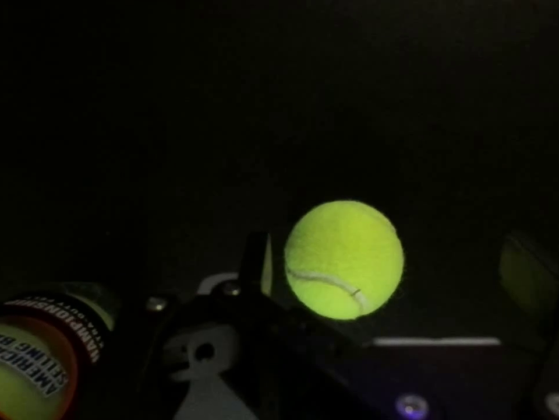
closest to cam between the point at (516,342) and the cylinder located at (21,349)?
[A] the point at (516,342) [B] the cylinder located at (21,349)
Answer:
[A]
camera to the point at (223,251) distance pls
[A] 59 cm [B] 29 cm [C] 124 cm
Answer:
[B]
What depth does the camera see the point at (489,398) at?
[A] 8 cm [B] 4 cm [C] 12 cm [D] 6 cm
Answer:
[A]
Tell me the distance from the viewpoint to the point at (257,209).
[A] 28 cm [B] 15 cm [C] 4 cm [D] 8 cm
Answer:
[A]
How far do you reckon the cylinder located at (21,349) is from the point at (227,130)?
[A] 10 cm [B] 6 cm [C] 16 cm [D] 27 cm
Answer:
[C]
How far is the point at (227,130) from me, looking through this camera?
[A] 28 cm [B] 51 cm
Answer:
[A]
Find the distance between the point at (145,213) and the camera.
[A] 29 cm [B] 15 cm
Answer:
[A]
